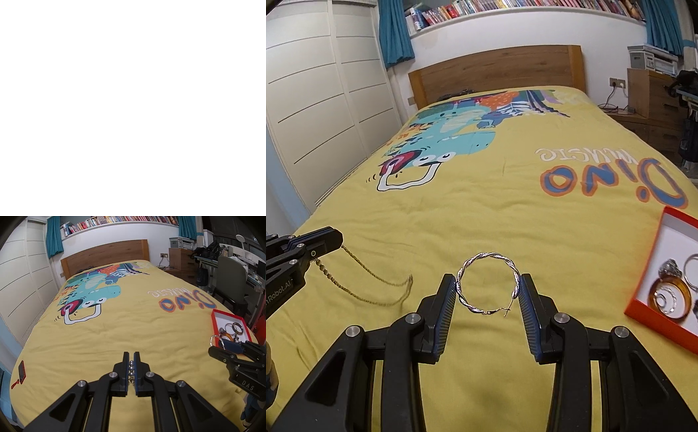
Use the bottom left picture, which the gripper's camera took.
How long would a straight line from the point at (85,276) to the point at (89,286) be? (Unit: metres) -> 0.480 metres
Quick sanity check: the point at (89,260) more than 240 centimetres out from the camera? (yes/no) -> No
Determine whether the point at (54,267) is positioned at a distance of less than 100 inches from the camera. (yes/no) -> Yes
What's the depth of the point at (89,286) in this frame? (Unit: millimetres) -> 889 millimetres
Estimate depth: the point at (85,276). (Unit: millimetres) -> 1184 millimetres
